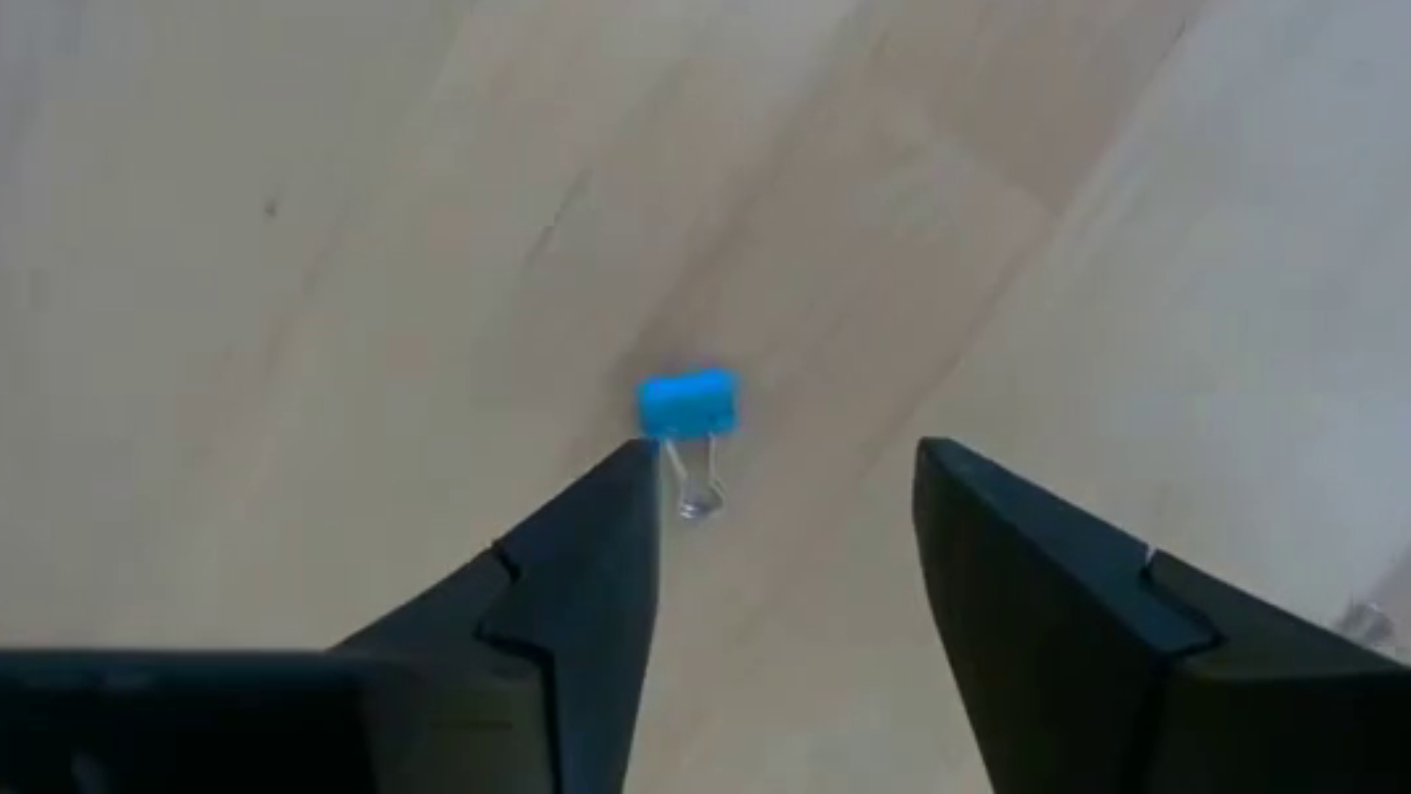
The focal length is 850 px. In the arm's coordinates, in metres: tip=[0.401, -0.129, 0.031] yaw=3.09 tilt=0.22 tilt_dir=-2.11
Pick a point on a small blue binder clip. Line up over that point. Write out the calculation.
Small blue binder clip: at (687, 406)
Going straight down, the gripper lands at: (730, 419)
Error right in the image ≈ -0.007 m
Error up in the image ≈ 0.003 m
Image right, in the arm's axes = (cos(yaw), sin(yaw)) = (cos(3.09), sin(3.09)) = (-0.999, 0.052)
Image up, in the arm's axes = (-sin(yaw), cos(yaw)) = (-0.052, -0.999)
Move = error right · image right + error up · image up = -0.007 · (-0.999, 0.052) + 0.003 · (-0.052, -0.999) = (0.007, -0.003) m
New position = tip + move = (0.401, -0.129) + (0.007, -0.003) = (0.408, -0.132) m
Length of the move = √(0.007² + (-0.003)²) = 0.008 m
Lined up before moving (within 0.02 m)? 0.008 < 0.02, so yes
